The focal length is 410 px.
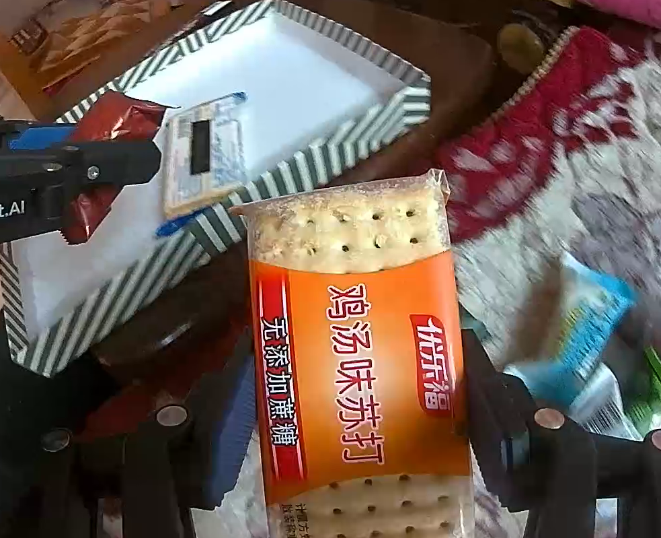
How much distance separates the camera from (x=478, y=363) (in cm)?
9.7

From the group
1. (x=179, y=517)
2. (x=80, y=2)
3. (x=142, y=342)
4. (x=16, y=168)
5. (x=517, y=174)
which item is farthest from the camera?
(x=80, y=2)

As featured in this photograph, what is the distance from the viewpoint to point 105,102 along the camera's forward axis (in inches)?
6.02

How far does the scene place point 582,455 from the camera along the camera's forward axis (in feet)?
0.202

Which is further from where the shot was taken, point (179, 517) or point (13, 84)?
point (13, 84)

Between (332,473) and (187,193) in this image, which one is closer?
(332,473)

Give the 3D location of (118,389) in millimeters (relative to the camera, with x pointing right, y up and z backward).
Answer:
(-143, -84, -245)

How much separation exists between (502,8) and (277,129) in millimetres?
416

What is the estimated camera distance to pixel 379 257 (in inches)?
4.22

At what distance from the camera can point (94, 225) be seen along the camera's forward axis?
150mm

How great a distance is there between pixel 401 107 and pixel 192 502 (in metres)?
0.244

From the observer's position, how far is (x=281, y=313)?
0.345 feet

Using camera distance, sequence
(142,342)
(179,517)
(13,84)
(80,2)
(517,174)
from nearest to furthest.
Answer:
(179,517) → (142,342) → (517,174) → (13,84) → (80,2)

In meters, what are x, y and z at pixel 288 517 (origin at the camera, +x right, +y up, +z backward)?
(-0.011, -0.062, -0.089)

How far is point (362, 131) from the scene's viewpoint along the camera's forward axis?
244 millimetres

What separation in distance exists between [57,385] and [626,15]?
600 mm

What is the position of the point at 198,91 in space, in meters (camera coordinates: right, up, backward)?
(-0.122, 0.157, -0.337)

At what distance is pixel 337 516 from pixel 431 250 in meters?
0.073

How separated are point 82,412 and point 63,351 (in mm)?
51

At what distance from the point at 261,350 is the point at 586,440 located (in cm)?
7.8

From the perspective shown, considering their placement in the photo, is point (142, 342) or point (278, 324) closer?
point (278, 324)

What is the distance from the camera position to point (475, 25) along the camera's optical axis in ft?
1.718

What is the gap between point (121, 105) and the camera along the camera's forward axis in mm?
149
